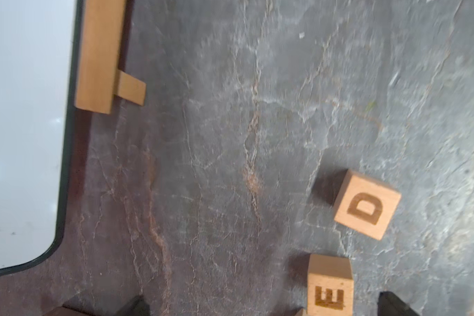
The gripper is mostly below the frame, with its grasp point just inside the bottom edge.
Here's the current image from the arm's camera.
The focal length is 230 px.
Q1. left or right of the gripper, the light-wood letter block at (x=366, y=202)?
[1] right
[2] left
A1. 1

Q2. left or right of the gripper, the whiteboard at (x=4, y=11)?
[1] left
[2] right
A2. 1

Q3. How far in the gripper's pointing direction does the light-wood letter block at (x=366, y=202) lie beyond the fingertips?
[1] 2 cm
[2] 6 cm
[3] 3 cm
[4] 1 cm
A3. 2

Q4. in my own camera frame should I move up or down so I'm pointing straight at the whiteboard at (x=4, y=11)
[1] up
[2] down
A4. 1

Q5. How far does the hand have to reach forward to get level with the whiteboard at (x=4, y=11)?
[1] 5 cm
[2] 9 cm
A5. 2

